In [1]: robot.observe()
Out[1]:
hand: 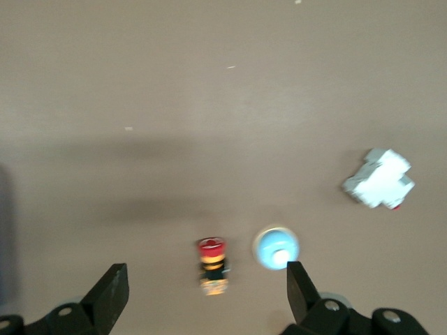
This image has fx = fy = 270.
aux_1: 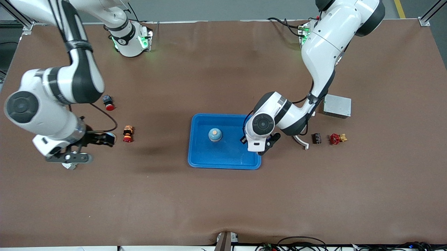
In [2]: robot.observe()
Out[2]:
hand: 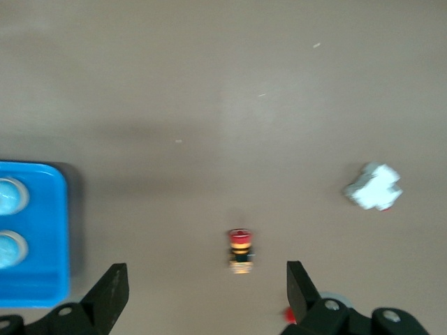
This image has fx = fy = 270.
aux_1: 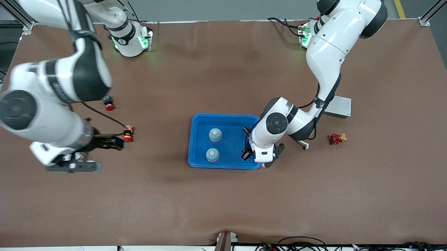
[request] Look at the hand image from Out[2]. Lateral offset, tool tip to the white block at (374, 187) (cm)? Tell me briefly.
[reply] Best guess: 28.3 cm to the right.
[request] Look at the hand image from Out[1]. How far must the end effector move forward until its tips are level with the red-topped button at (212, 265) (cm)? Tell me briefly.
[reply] Around 21.3 cm forward.
